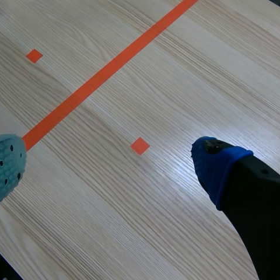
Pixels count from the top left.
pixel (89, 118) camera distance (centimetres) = 32.1
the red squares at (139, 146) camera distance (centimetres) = 31.6
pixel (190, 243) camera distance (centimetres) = 28.2
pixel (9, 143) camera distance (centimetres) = 9.9
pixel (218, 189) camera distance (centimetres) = 9.8
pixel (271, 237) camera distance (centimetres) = 7.3
